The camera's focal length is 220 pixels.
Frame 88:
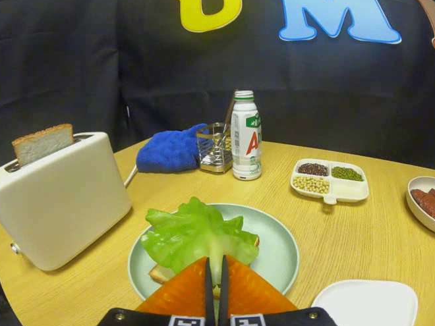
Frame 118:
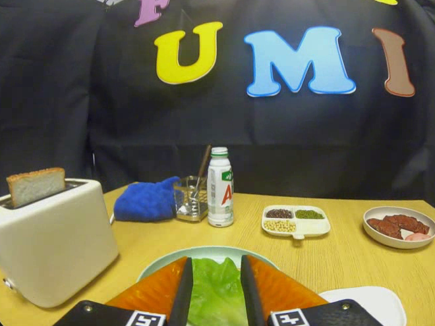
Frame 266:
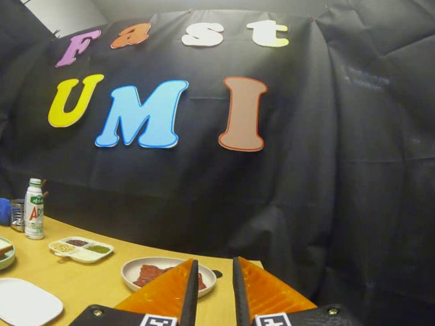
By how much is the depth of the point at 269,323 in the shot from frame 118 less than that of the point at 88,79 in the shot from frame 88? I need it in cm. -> 78.3 cm
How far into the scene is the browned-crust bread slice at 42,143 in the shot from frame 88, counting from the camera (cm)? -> about 24.2 cm
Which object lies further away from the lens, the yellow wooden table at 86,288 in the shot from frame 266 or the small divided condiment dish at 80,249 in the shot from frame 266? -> the small divided condiment dish
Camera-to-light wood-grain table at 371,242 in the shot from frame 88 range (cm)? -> about 23.4 cm
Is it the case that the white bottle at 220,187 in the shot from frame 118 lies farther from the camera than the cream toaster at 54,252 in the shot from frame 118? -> yes
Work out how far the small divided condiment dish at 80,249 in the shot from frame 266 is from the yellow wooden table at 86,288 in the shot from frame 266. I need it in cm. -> about 20.6 cm
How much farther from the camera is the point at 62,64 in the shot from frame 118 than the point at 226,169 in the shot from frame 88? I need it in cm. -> 24.9 cm
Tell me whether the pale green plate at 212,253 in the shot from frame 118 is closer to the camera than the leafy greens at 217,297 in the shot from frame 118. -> no
